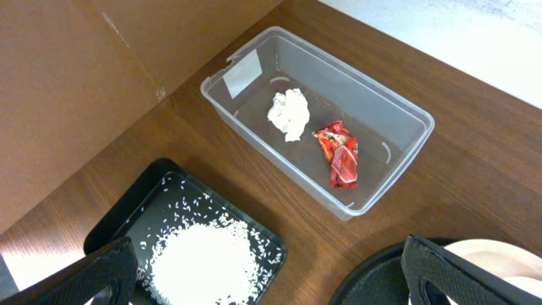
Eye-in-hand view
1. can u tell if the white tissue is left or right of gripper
right
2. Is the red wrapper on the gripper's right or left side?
right
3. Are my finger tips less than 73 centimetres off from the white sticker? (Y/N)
Y
